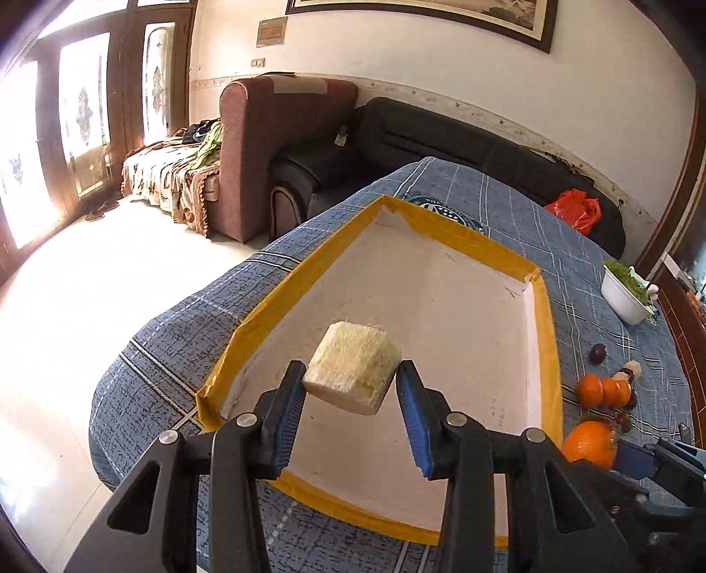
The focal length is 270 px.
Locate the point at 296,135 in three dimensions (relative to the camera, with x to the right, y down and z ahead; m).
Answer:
(-0.294, -0.856, 1.244)

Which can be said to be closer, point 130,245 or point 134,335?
point 134,335

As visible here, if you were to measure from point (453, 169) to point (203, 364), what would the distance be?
0.668 m

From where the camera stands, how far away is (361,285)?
0.259m

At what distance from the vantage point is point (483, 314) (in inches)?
10.45

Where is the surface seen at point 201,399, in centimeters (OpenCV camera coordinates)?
(-7.9, 5.4, 11.9)

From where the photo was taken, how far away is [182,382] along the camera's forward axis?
0.504ft

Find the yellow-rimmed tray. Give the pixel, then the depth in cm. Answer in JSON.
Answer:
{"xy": [550, 335], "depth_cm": 21.0}

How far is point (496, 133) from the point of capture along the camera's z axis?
1295mm

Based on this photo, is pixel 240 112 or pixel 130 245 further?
pixel 130 245

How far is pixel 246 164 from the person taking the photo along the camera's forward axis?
43.80 inches

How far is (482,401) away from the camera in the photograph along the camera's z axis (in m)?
0.192

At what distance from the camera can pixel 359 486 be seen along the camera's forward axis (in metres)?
0.135

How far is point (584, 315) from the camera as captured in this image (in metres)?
0.307

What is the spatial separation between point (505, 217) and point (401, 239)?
324 mm

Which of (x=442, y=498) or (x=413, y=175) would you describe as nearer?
(x=442, y=498)

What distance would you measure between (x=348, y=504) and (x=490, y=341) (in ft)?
0.648

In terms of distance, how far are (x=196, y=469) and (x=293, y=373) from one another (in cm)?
5.6
